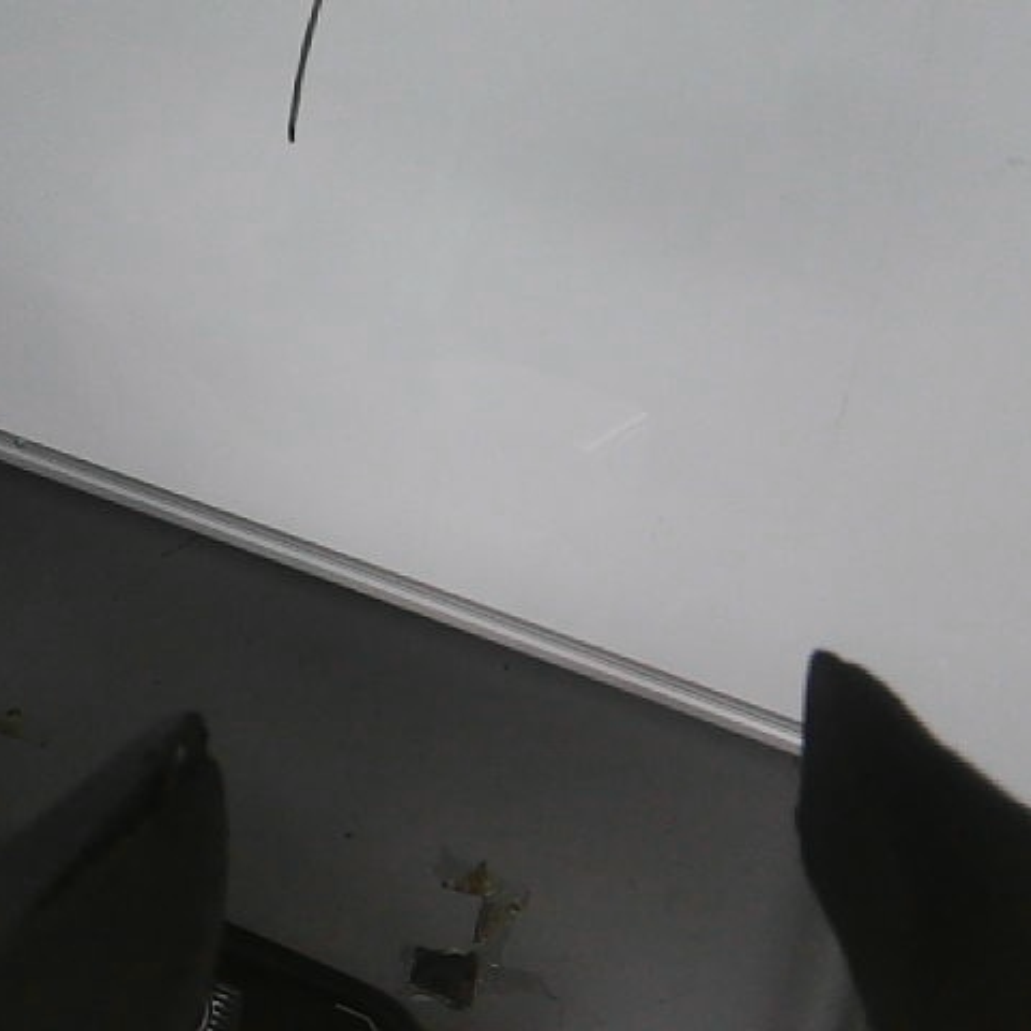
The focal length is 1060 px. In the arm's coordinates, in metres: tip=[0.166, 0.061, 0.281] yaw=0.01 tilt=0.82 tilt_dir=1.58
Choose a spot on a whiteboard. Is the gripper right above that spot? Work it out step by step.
Whiteboard: pixel (722, 338)
Spot straight below the gripper: (535, 995)
Gap right in the image ≈ 0.074 m
Gap up in the image ≈ 0.192 m
Image right, in the arm's axes = (cos(yaw), sin(yaw)) = (cos(0.01), sin(0.01)) = (1.000, 0.010)
Image up, in the arm's axes = (-sin(yaw), cos(yaw)) = (-0.010, 1.000)
Move = gap right × image right + gap up × image up = 0.074 × (1.000, 0.010) + 0.192 × (-0.010, 1.000) = (0.072, 0.193) m
New position = tip + move = (0.166, 0.061) + (0.072, 0.193) = (0.238, 0.254) m
Length of the move = √(0.072² + 0.193²) = 0.206 m
Lined up (within 0.02 m)? 0.206 ≥ 0.02, so no
